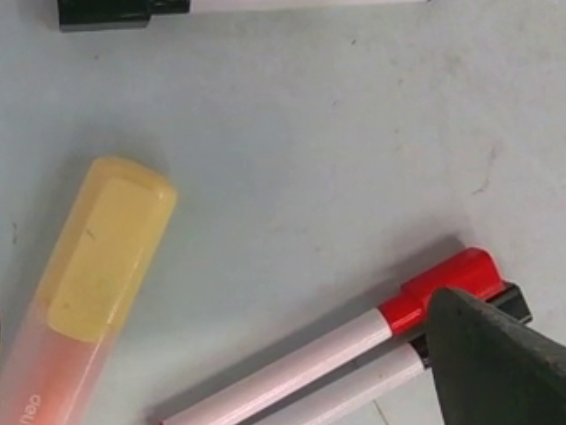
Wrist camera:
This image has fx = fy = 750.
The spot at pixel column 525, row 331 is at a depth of 11.9 cm.
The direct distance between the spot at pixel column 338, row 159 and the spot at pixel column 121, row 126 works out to 6.1 cm.
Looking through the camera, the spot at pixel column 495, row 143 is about 22.2 cm away.
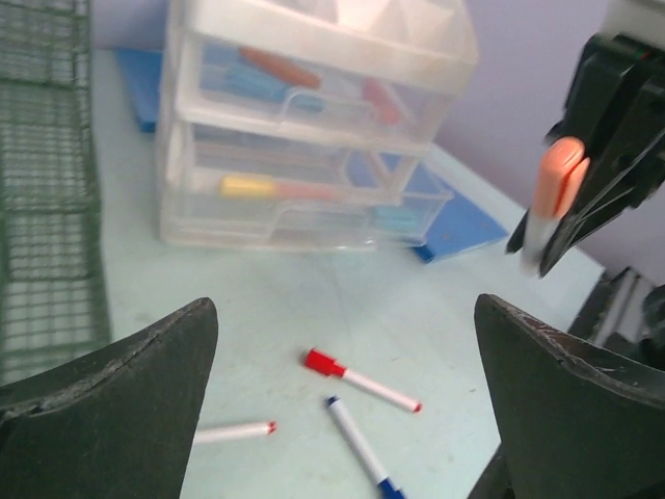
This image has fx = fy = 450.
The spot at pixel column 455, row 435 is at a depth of 37.3 cm.
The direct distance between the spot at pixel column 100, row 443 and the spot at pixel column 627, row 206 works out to 31.5 cm.
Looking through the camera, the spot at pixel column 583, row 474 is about 7.8 cm away.
